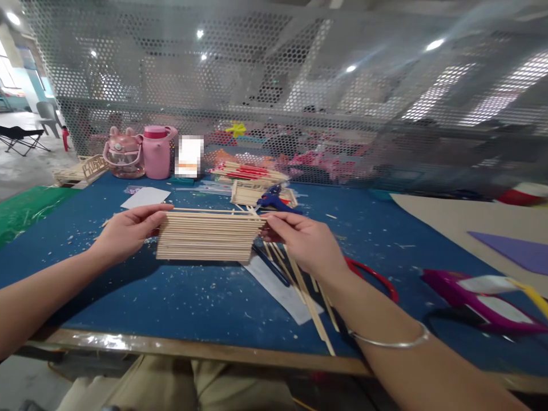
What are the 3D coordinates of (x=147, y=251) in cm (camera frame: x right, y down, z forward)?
(-20.4, 10.9, 26.1)

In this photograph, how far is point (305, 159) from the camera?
83.7cm

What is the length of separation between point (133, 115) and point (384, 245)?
2.457 feet

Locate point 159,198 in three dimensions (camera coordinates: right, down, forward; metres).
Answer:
(-0.278, -0.024, 0.407)

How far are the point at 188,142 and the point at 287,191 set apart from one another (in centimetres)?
35.6

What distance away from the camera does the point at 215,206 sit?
1.509ft

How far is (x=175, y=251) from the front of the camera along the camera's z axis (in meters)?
0.25

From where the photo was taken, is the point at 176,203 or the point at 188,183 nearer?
the point at 176,203

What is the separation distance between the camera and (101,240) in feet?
0.52

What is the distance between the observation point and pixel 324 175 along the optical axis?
2.550ft

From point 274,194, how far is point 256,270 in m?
0.27

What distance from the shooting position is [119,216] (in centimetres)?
18.1

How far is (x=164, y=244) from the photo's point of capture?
0.24 m

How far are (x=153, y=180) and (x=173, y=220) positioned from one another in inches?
14.44

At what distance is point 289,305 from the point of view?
291 millimetres

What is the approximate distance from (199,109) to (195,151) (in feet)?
0.49

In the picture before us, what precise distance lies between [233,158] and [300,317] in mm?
657

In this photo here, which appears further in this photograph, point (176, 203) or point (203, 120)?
point (203, 120)

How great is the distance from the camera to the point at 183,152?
51.9cm

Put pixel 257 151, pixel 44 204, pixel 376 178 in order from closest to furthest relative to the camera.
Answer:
pixel 44 204
pixel 257 151
pixel 376 178

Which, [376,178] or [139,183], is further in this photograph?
[376,178]

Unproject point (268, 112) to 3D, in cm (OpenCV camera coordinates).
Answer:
(-1.5, -34.5, 54.5)

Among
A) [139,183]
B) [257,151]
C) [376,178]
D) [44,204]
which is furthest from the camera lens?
[376,178]
